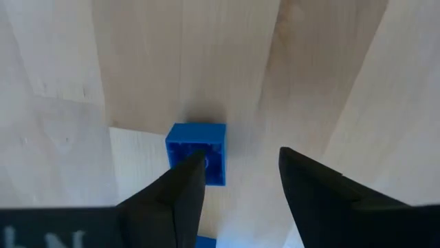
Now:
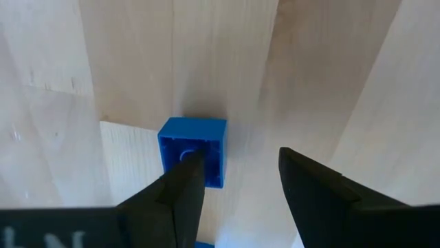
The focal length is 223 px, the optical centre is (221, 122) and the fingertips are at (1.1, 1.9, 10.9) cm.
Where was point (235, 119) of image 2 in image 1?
[235, 123]
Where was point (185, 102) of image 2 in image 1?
[189, 109]
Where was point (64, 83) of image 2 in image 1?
[75, 92]
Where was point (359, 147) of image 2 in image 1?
[348, 145]
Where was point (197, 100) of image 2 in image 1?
[200, 107]
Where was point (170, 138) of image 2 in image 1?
[176, 143]
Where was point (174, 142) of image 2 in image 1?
[181, 147]
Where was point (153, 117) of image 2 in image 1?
[159, 122]
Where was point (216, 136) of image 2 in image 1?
[218, 139]
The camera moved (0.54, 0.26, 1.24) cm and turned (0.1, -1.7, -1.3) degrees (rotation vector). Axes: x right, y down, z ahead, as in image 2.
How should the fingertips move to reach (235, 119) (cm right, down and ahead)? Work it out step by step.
Match in image 1: (235, 123)
Lens distortion: small
Corrected for the turn = (235, 123) rotated by (-0.1, 1.7, 1.3) degrees = (242, 124)
Parallax in x = 242 - 235 = 7 px, too small to triangulate
Estimated depth ≈ 12.9 cm
Right of the camera = (x - centre x) · depth / focal length = (235 - 221) · 12.9 / 223 = 0.8 cm
Down from the camera = (y - centre y) · depth / focal length = (119 - 122) · 12.9 / 223 = -0.2 cm
Offset = (right, down, depth) - fingertips = (0.8, -0.2, 12.9) - (1.1, 1.9, 10.9) = (-0.3, -2.1, 2.0) cm
Between the fingers? no
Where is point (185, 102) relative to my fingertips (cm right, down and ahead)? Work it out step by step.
Match in image 1: (189, 109)
Lens distortion: small
Corrected for the turn = (189, 109) rotated by (-0.1, 1.7, 1.3) degrees = (196, 109)
Parallax in x = 196 - 185 = 11 px
Pixels from centre = 196 - 221 = -25 px
Depth = (focal length · move right - pixels from centre · move ahead) / parallax = (223 · 0.54 - (-25) · 1.24) / 11 = (120.42 - (-31)) / 11 = 151.42 / 11 = 13.8 cm
Right of the camera = (x - centre x) · depth / focal length = (185 - 221) · 13.8 / 223 = -2.2 cm
Down from the camera = (y - centre y) · depth / focal length = (102 - 122) · 13.8 / 223 = -1.2 cm
Offset = (right, down, depth) - fingertips = (-2.2, -1.2, 13.8) - (1.1, 1.9, 10.9) = (-3.3, -3.1, 2.9) cm
Between the fingers? no
